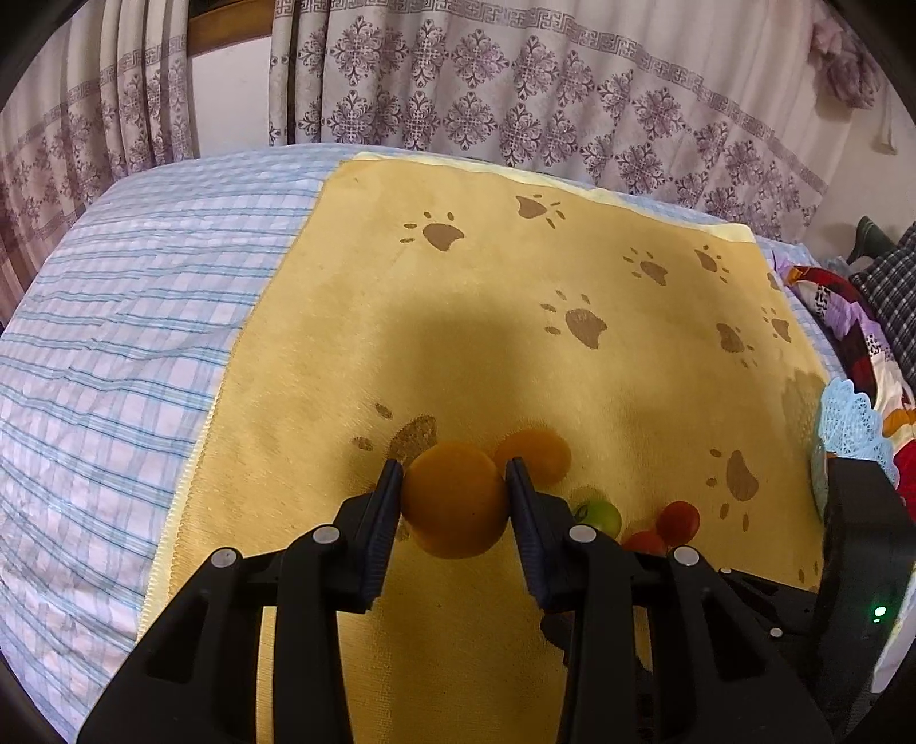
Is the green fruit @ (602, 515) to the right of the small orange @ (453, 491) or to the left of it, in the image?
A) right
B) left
A) right
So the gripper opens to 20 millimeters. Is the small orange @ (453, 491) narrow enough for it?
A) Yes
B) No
B) No
